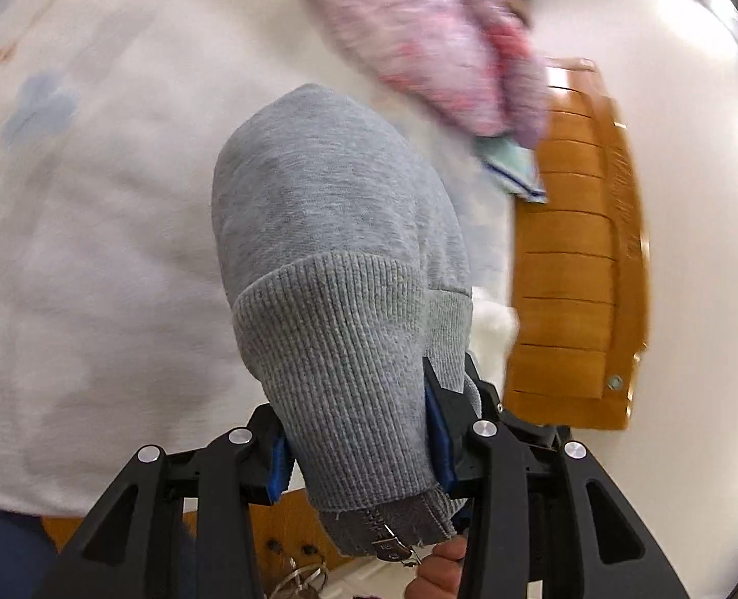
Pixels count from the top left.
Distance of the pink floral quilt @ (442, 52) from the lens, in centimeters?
47.8

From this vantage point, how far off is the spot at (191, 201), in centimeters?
26.7

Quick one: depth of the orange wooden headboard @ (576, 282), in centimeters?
98.5

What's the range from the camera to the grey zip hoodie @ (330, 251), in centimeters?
8.4

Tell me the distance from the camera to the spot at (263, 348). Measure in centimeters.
8.6

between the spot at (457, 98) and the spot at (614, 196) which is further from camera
spot at (614, 196)

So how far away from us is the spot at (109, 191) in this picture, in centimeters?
19.7

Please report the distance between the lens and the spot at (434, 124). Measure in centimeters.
67.3

